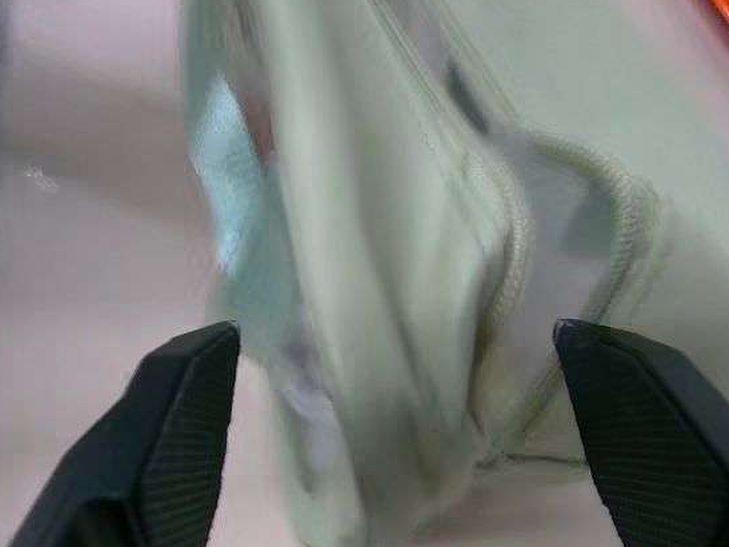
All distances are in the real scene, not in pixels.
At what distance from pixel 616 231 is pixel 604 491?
45 mm

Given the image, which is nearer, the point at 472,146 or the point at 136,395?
the point at 136,395

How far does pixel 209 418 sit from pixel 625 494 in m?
0.063

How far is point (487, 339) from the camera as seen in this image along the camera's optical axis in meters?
0.099

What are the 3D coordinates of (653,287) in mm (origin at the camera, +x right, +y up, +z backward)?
(58, -3, -106)

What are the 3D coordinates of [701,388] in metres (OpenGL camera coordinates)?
(0.045, -0.016, -0.072)

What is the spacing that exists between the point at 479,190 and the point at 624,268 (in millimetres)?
31

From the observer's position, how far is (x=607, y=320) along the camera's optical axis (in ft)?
0.337

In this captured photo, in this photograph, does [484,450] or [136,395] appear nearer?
[136,395]

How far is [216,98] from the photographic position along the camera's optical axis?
0.170 m

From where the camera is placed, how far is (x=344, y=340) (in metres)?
0.092

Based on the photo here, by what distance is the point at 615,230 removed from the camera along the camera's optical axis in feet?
0.320

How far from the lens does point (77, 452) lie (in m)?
0.061

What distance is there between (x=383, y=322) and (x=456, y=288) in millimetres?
14

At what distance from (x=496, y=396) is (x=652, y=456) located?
33 millimetres

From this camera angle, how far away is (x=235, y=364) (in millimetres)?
90

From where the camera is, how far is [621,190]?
0.315 feet

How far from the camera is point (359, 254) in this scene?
0.318 ft

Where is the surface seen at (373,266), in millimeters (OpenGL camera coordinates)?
(2, 1, -96)

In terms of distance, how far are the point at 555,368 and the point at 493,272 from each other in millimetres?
24
